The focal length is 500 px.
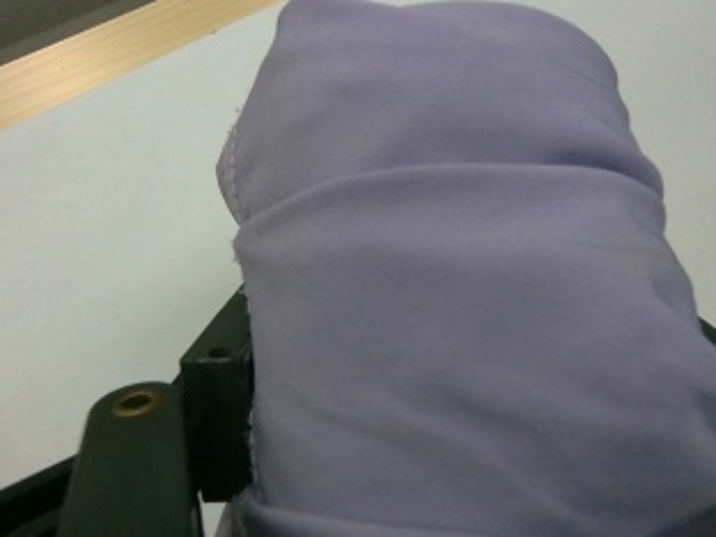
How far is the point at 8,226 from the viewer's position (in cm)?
26.9

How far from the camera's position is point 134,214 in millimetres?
264

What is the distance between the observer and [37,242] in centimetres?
26.1

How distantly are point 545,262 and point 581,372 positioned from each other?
14 mm

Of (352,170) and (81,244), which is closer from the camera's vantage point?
(352,170)

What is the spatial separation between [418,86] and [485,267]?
0.107 feet

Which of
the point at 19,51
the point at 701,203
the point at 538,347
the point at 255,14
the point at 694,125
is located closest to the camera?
the point at 538,347

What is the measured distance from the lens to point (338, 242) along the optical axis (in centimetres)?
7.0

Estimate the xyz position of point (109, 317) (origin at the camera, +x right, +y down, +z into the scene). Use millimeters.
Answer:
(-112, 22, 235)

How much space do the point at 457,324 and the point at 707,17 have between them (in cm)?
36.6

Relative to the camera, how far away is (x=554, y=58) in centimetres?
8.4

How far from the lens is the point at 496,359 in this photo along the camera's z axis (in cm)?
6.0

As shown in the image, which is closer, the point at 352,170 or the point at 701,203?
the point at 352,170

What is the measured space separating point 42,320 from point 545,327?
243 millimetres

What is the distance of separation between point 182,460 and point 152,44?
1.249ft

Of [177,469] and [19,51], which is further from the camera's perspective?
[19,51]

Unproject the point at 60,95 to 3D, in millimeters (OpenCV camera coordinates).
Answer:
(-198, -117, 351)

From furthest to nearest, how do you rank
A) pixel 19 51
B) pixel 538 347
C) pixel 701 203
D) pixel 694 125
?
pixel 19 51 > pixel 694 125 > pixel 701 203 > pixel 538 347

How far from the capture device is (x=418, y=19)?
0.09m

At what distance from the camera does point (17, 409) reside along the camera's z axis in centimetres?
21.7

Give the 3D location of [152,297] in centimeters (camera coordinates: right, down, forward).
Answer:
(-9.4, 1.3, 23.8)

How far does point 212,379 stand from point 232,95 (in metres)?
0.26

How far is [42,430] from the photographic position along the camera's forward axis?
0.21 meters
